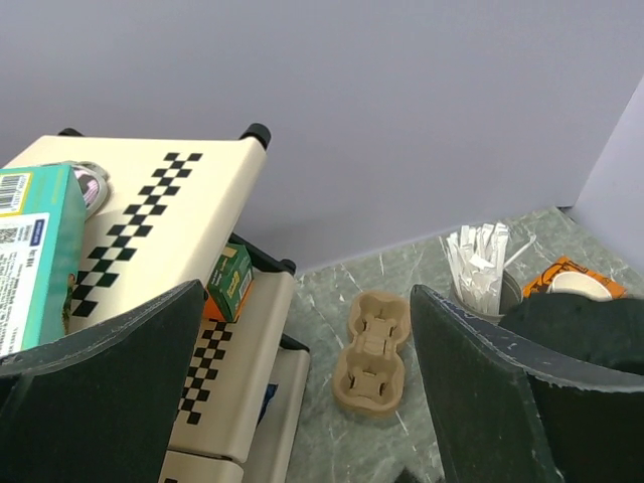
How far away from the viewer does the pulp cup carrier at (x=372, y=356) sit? It's 0.632 metres away.
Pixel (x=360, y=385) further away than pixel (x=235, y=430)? Yep
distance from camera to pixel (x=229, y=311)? About 0.459 metres from the camera.
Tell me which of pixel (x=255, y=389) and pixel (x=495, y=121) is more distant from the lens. My answer is pixel (x=495, y=121).
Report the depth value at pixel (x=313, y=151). Pixel (x=313, y=151) sits about 0.656 metres away.
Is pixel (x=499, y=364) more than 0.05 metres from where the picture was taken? Yep
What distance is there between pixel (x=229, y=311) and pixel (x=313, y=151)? The distance is about 0.319 metres.
